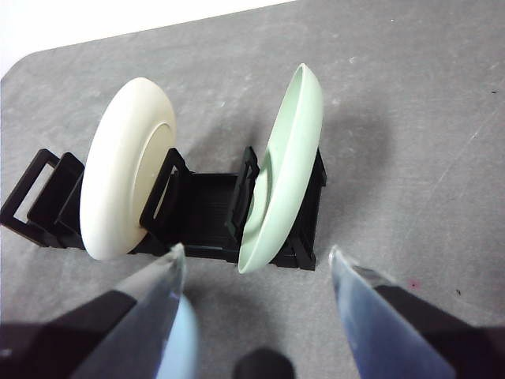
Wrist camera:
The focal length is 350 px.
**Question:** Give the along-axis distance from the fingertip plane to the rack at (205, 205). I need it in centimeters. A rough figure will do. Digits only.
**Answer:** 30

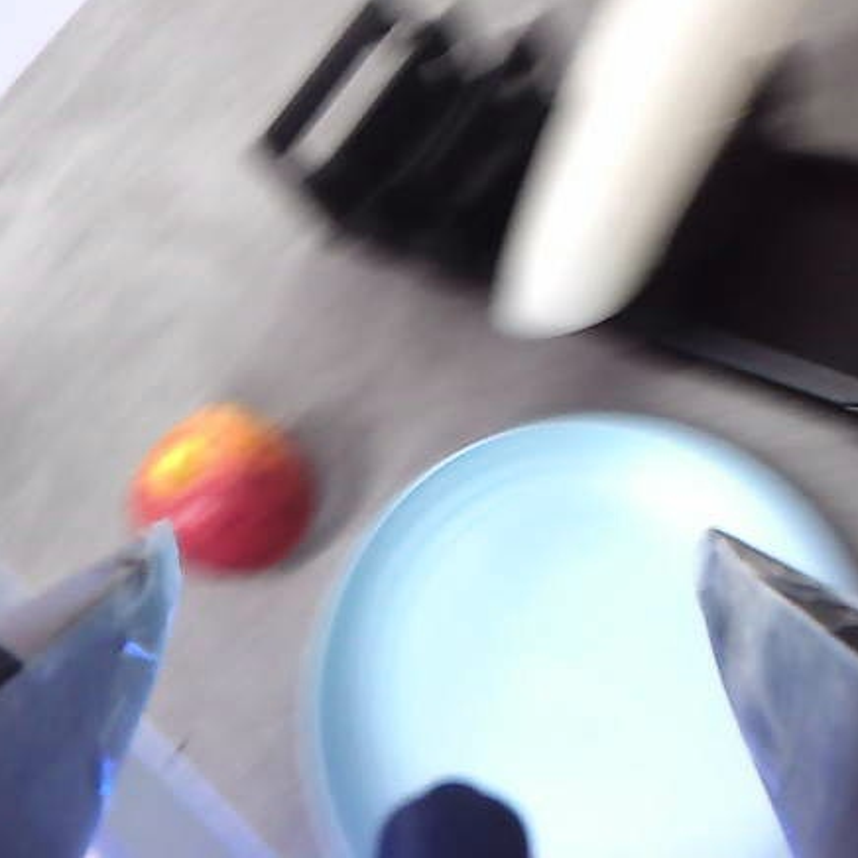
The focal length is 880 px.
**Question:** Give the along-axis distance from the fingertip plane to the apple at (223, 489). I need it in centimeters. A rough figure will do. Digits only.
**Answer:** 22

